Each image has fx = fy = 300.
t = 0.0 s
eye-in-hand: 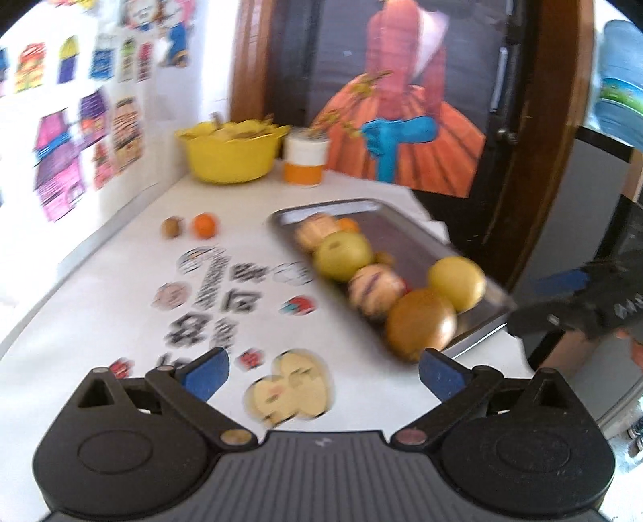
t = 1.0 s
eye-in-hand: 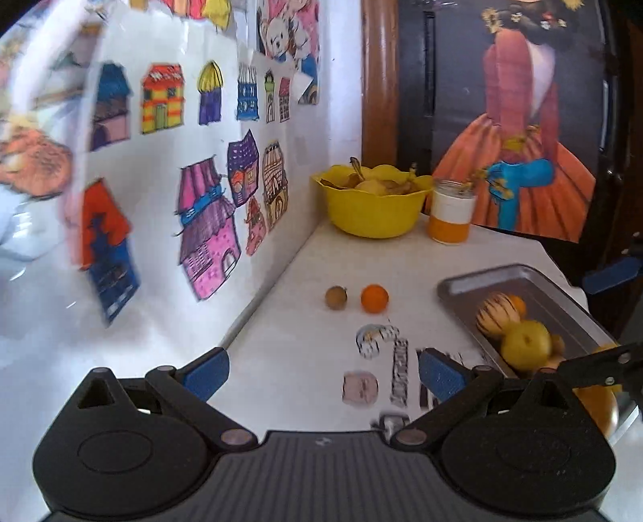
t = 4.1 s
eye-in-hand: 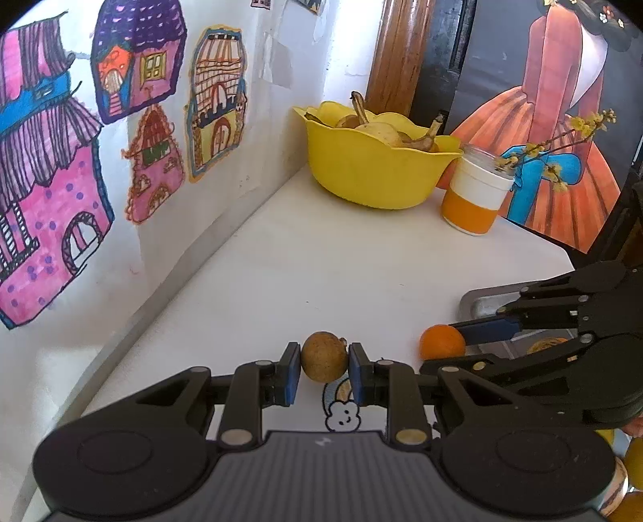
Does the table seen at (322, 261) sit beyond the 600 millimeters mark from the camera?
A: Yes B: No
B
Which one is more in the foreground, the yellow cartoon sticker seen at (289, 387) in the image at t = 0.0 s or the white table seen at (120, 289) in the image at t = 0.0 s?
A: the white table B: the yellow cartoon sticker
B
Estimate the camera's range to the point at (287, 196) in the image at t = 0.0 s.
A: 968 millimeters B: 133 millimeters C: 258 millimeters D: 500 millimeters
D
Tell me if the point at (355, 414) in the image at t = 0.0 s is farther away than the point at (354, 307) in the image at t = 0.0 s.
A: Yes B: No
B
